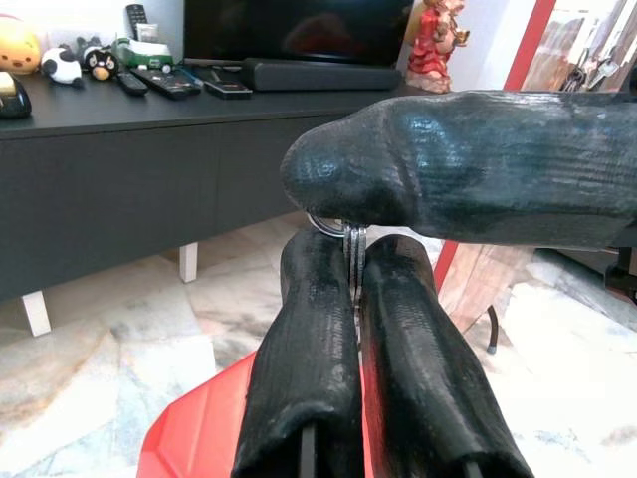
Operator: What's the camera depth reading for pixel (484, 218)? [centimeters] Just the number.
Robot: 7.0
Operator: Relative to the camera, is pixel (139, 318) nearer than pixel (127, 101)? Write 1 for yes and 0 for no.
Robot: 0
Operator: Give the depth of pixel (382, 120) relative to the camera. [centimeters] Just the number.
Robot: 7.1
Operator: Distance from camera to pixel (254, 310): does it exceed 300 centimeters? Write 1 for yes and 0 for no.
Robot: 0
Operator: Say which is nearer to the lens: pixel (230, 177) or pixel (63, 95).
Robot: pixel (63, 95)
